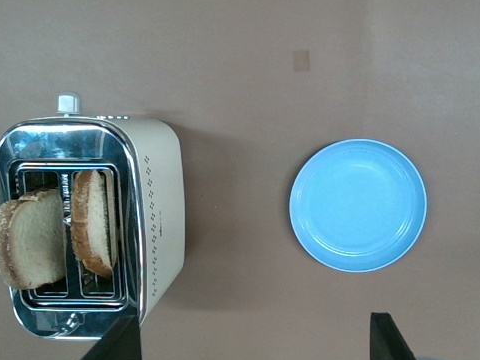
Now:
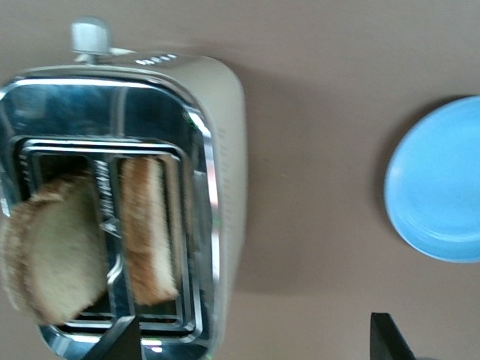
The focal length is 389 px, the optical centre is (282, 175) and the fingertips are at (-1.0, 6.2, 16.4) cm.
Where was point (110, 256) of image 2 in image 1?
[67, 243]
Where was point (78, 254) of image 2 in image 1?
[45, 241]
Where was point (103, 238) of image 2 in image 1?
[64, 233]
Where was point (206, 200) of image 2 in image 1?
[131, 199]
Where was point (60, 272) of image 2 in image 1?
[31, 250]
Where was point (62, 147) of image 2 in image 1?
[41, 167]
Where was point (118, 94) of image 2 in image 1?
[77, 132]
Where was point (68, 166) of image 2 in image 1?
[45, 184]
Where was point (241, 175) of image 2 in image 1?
[177, 201]
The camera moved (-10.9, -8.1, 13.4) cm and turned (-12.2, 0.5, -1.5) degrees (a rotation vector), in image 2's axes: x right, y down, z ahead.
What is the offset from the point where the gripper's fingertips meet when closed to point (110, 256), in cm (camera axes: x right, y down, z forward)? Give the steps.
Same point in image 1: (67, 243)
Lens distortion: small
Corrected for the turn = (67, 243) rotated by (12.2, -0.5, 1.5) degrees = (65, 154)
Shift in y = 154 − 256 = -102 px
Pixels from centre = 154 − 175 = -21 px
Depth = (focal length × move down − pixels from centre × move ahead) / shift = (389 × (-8.1) − (-21) × 13.4) / (-102) = (-3150.9 − (-281.4)) / (-102) = -2869.5 / (-102) = 28.1 cm
Right of the camera = (x − centre x) × depth / focal length = (110 − 282) × 28.1 / 389 = -12.4 cm
Down from the camera = (y − centre y) × depth / focal length = (256 − 175) × 28.1 / 389 = 5.9 cm
Offset = (right, down, depth) − fingertips = (-12.4, 5.9, 28.1) − (-1.0, 6.2, 16.4) = (-11.4, -0.3, 11.7) cm
Would closing now pinch that exact spot? no
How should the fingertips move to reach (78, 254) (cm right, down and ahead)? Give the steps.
Same point in image 1: (45, 241)
Lens distortion: small
Corrected for the turn = (45, 241) rotated by (12.2, -0.5, 1.5) degrees = (43, 151)
Shift in y = 151 − 254 = -103 px
Pixels from centre = 151 − 175 = -24 px
Depth = (focal length × move down − pixels from centre × move ahead) / shift = (389 × (-8.1) − (-24) × 13.4) / (-103) = (-3150.9 − (-321.6)) / (-103) = -2829.3 / (-103) = 27.5 cm
Right of the camera ≈ -14.6 cm
Down from the camera ≈ 5.6 cm
Offset = (right, down, depth) − fingertips = (-14.6, 5.6, 27.5) − (-1.0, 6.2, 16.4) = (-13.6, -0.6, 11.1) cm
Would closing now pinch that exact spot? no
